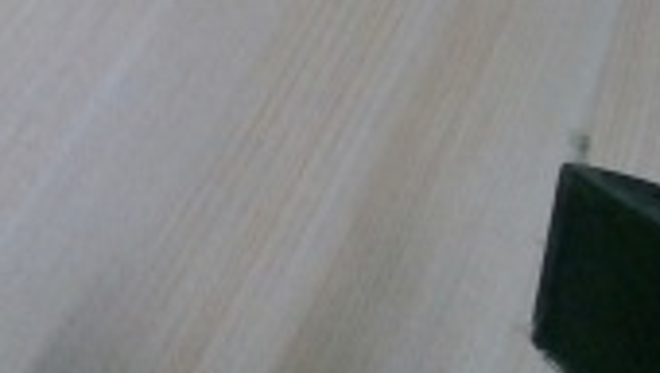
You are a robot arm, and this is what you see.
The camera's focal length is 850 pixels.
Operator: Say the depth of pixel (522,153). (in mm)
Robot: 161 mm
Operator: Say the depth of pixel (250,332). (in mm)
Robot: 135 mm
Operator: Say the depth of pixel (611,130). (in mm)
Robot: 167 mm
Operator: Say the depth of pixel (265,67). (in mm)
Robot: 159 mm
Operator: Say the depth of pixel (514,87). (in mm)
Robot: 168 mm
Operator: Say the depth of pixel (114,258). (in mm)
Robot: 136 mm
